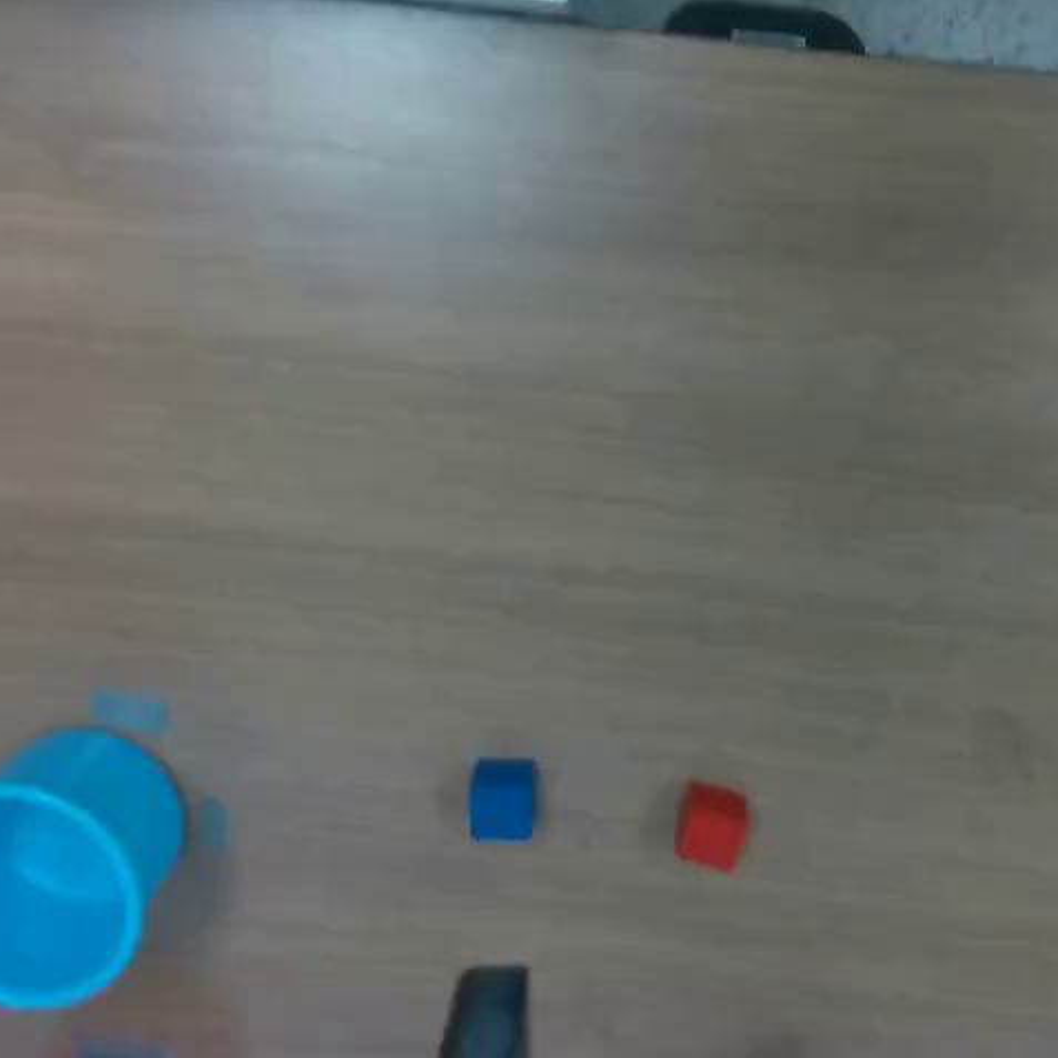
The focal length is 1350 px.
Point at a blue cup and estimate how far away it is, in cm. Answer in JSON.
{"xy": [54, 852], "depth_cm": 60.7}
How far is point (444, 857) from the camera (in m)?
0.605
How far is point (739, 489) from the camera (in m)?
0.554
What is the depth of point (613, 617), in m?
0.571
